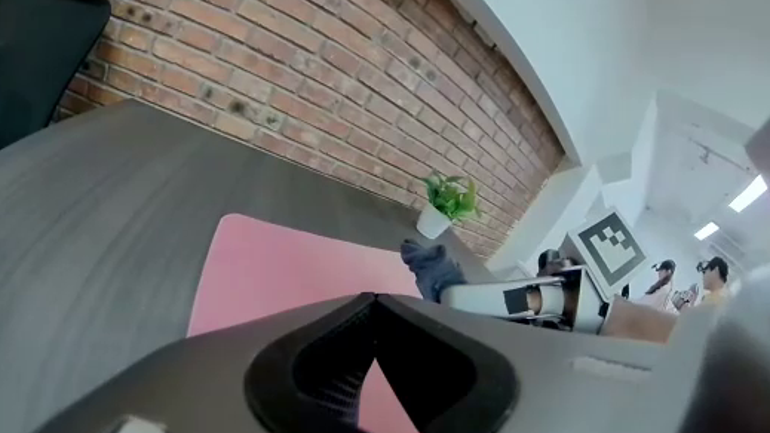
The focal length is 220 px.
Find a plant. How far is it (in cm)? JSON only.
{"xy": [453, 197], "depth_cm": 68.9}
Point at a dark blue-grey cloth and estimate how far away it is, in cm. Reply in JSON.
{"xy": [436, 272], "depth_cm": 20.7}
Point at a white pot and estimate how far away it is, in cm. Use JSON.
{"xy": [433, 221], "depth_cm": 67.9}
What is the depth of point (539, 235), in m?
1.130
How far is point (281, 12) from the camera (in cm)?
45.7
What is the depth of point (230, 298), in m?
0.206
